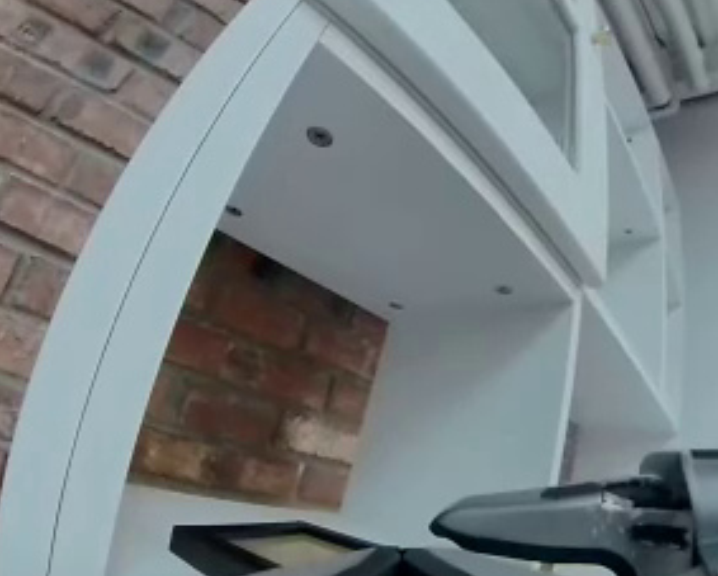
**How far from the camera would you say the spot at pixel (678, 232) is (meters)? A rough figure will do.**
From the viewpoint of this photo, the spot at pixel (678, 232) is 0.84 m away.

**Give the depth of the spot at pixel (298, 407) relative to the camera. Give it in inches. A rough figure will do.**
Looking through the camera, the spot at pixel (298, 407) is about 18 in away.

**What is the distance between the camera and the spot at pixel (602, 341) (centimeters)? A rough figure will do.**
Looking through the camera, the spot at pixel (602, 341) is about 37 cm away.

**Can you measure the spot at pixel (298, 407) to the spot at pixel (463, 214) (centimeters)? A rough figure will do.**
Going straight from the spot at pixel (298, 407) to the spot at pixel (463, 214) covers 32 cm.

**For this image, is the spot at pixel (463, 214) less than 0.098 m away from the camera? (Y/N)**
N

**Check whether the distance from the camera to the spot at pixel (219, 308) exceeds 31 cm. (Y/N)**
Y

